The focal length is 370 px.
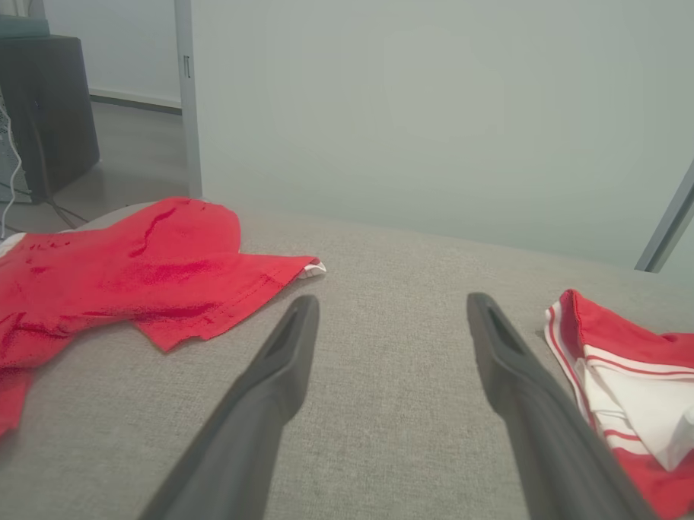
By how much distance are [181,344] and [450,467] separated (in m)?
0.184

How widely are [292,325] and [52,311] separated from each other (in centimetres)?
22.7

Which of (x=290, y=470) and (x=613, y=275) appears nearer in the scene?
(x=290, y=470)

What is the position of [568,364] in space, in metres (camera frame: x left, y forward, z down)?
(-0.164, 0.254, 0.078)

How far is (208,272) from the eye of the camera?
301 millimetres

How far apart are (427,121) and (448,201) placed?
161 mm

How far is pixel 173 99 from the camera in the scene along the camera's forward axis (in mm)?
2585

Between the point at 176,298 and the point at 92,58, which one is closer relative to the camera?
the point at 176,298

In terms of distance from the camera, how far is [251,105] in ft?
2.356

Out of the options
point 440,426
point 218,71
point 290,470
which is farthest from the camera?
point 218,71

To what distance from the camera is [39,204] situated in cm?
129.9

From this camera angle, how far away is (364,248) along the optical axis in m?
0.407

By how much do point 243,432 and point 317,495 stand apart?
5.61 inches

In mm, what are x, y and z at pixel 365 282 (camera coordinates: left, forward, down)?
(-17, 338, 21)

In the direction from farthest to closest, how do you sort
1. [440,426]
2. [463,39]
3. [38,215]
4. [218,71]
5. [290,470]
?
[38,215], [218,71], [463,39], [440,426], [290,470]

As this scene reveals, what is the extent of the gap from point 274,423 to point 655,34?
828 mm

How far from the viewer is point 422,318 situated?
29.5 centimetres

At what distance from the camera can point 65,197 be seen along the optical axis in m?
1.386

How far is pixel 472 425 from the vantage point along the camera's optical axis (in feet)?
0.695

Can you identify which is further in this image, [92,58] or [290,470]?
[92,58]

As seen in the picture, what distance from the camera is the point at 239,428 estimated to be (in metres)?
0.065

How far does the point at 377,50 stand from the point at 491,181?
1.022 ft

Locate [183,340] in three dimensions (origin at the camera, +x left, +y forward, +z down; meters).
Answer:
(0.105, 0.257, 0.053)
